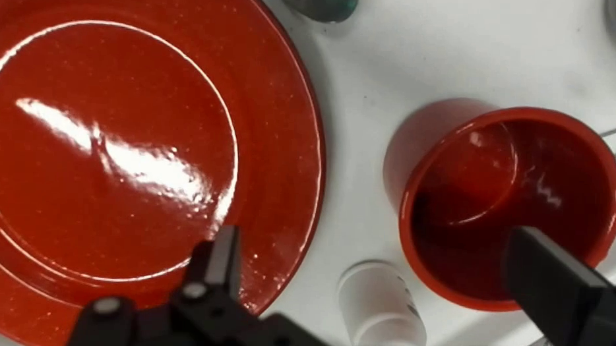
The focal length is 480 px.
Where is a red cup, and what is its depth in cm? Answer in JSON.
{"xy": [493, 169], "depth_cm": 27.0}
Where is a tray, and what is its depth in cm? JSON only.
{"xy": [476, 24], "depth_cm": 25.1}
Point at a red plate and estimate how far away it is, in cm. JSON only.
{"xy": [92, 116], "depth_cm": 27.9}
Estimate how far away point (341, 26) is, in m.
0.255
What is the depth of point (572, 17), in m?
0.248
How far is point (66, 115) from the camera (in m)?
0.280
